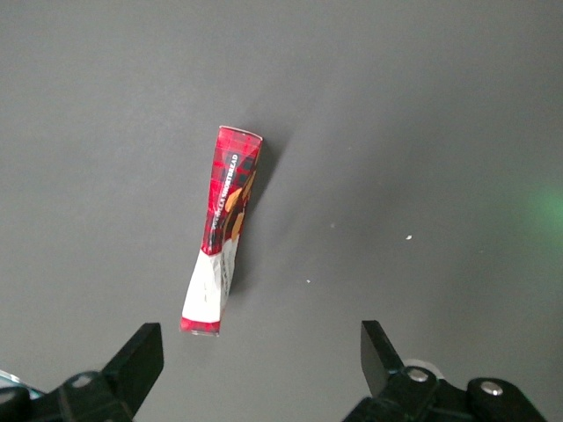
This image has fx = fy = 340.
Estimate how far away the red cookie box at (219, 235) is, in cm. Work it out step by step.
Physical size ≈ 21.4 cm
Endpoints: (200, 334), (241, 129)
Size in pixels = √((241 - 200)² + (334 - 129)²) = 209 px
Distance = focal length × physical size / size in pixels = 340 × 21.4 / 209 = 34.8 cm
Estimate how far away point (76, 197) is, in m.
0.411
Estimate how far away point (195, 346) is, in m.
0.472
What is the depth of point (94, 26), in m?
0.374
